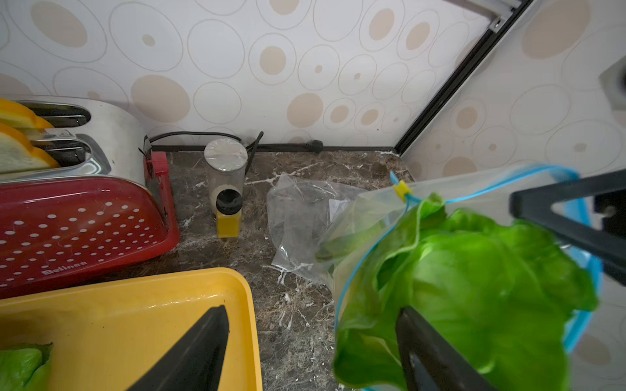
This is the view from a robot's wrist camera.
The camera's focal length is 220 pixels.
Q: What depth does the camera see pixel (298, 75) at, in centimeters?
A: ~52.2cm.
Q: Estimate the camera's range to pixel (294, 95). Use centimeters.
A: ~56.3cm.
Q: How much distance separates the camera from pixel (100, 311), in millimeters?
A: ~321mm.
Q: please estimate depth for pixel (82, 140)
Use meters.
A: ~0.265m.
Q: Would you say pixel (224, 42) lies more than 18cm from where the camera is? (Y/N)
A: Y.
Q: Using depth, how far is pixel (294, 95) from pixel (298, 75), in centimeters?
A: ~5.2cm.
